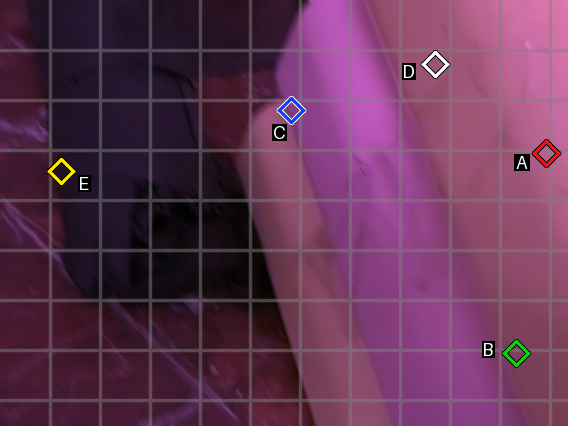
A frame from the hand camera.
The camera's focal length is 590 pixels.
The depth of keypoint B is 14.3cm.
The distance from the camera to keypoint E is 29.3cm.
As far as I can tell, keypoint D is 15.4cm from the camera.
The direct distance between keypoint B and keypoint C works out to 14.2cm.
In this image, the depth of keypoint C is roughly 25.3cm.
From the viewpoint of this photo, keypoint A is 12.4cm away.
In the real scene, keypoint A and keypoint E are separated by 22.5cm, point to point.
